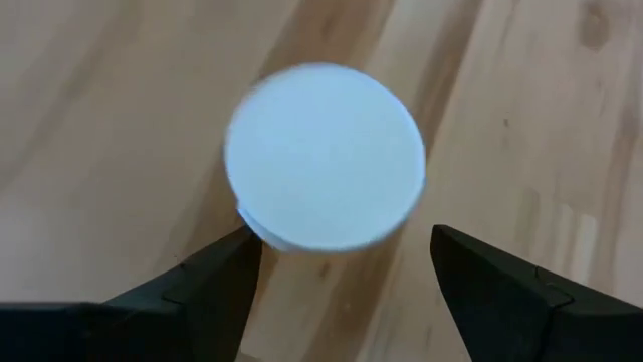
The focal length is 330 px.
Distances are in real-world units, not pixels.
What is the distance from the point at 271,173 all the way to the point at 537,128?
0.153 metres

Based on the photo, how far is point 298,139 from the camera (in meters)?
0.072

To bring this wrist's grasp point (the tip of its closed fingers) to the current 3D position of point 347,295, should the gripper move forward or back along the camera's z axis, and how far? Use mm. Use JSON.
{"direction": "forward", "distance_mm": 25}

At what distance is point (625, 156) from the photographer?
165 millimetres

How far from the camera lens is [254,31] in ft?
0.508

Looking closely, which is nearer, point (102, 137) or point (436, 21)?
point (102, 137)

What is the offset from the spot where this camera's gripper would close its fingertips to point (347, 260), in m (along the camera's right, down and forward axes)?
(0.000, 0.013, 0.028)

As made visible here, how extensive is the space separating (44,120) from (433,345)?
18.8 cm

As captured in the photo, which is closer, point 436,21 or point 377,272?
point 377,272

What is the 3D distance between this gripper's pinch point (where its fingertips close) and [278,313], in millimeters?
48

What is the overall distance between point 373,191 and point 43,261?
0.133m

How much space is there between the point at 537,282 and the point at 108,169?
0.500 ft

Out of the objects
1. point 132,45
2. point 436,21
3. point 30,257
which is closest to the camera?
point 30,257

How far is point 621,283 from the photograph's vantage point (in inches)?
5.91

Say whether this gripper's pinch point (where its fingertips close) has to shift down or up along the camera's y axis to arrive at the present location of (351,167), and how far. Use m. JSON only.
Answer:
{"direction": "up", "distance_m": 0.023}

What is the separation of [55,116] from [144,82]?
0.038 m

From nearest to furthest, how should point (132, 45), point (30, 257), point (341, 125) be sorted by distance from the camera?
point (341, 125) < point (30, 257) < point (132, 45)

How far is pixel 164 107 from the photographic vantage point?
5.60 inches

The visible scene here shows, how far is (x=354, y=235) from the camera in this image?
6.8 cm

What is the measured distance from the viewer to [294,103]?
7.4 centimetres

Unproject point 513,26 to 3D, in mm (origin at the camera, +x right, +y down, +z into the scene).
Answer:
(103, -85, 174)

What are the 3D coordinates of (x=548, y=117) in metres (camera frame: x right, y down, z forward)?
(0.114, -0.034, 0.164)

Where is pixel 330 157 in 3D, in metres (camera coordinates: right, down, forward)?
(0.001, -0.006, 0.072)

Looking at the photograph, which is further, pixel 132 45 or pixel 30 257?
pixel 132 45

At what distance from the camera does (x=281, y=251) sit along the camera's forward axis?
0.135 m

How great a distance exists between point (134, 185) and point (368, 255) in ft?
0.335

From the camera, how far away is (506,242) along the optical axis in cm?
14.8
